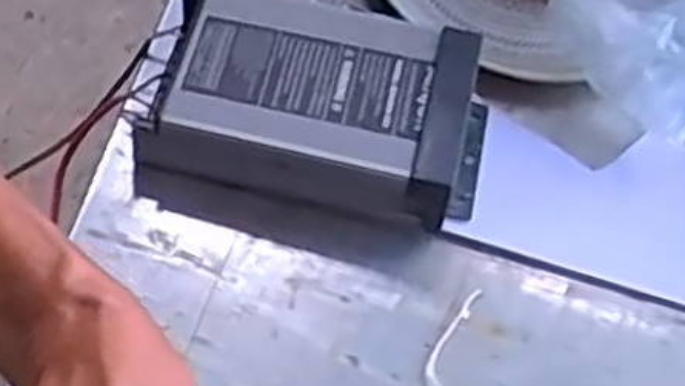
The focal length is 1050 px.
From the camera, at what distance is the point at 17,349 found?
0.29m

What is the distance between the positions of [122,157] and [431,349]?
0.686 ft

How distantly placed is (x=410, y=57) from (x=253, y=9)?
9.5cm

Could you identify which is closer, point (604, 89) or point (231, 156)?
point (231, 156)

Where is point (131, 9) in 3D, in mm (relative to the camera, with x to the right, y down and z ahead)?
(-334, -292, 1648)

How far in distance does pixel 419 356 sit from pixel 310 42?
7.34 inches

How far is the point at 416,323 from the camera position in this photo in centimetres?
57.9

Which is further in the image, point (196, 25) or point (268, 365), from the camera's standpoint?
point (196, 25)

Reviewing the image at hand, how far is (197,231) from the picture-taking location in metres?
0.60

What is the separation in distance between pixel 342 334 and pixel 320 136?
10.7 cm

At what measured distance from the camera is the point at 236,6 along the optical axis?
24.08 inches

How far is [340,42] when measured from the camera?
2.005 feet

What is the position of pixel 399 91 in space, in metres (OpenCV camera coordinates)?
(0.031, -0.057, 0.597)

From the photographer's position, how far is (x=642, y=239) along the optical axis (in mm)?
617

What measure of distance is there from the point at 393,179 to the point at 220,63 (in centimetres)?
12.3

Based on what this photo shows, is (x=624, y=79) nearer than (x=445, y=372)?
No

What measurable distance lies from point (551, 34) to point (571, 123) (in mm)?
57

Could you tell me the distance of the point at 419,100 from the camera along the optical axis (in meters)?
0.59

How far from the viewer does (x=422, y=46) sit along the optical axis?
2.014 feet

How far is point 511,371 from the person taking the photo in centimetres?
57.2

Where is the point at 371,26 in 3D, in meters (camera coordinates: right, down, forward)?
(0.017, -0.096, 0.614)
